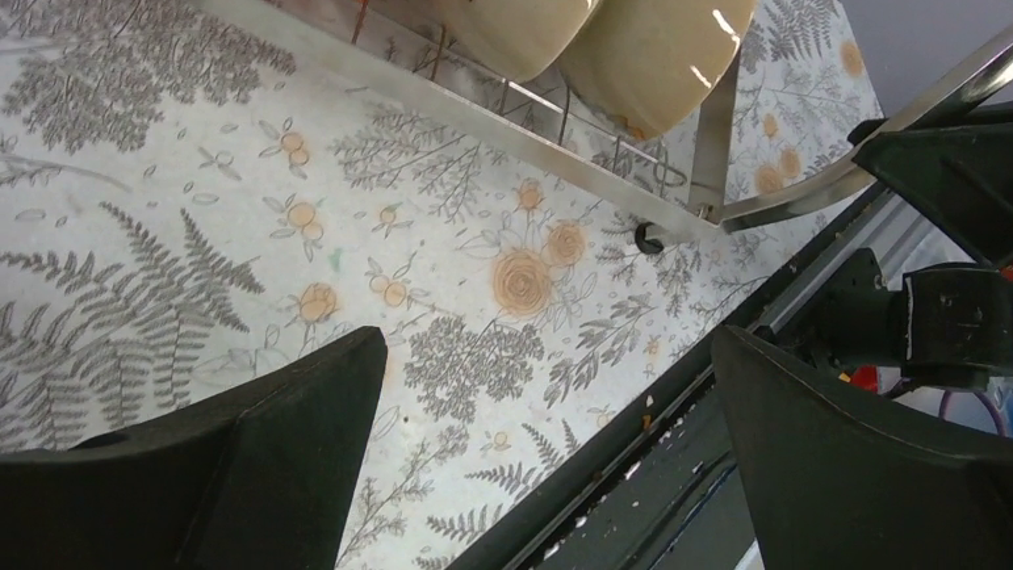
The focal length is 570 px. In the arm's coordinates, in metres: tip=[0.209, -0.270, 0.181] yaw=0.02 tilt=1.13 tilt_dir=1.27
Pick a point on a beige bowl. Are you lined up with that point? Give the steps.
Beige bowl: at (648, 57)
Spot straight below the gripper: (371, 341)
Offset right in the image: about 0.087 m
Offset up in the image: about 0.129 m
Image right, in the arm's axes = (cos(yaw), sin(yaw)) = (cos(0.02), sin(0.02)) = (1.000, 0.020)
Image up, in the arm's axes = (-sin(yaw), cos(yaw)) = (-0.020, 1.000)
Move = offset right * image right + offset up * image up = 0.087 * (1.000, 0.020) + 0.129 * (-0.020, 1.000) = (0.084, 0.131) m
New position = tip + move = (0.209, -0.270) + (0.084, 0.131) = (0.293, -0.139) m
Length of the move = sqrt(0.084^2 + 0.131^2) = 0.156 m
Lined up (within 0.02 m)? 0.156 >= 0.02, so no
